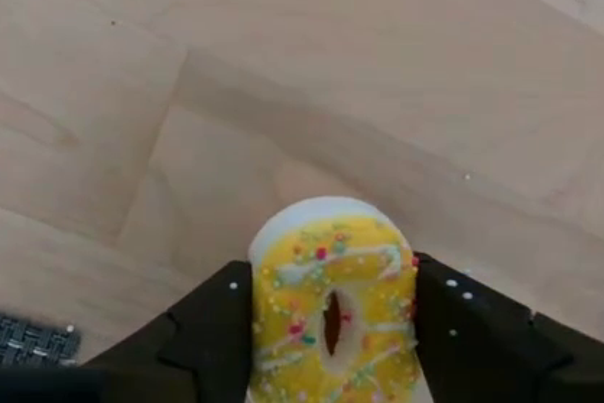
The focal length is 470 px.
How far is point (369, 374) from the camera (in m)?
0.089
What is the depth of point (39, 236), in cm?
9.4
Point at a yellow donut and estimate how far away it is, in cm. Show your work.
Position in the image: (331, 254)
Opposite edges: (253, 322), (411, 322)
Size in the image = 411 - 253 = 158 px
Real size ~ 3.1 cm
Distance = focal length * real size / size in the image = 470 * 3.1 / 158 = 9.2 cm
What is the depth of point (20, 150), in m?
0.093
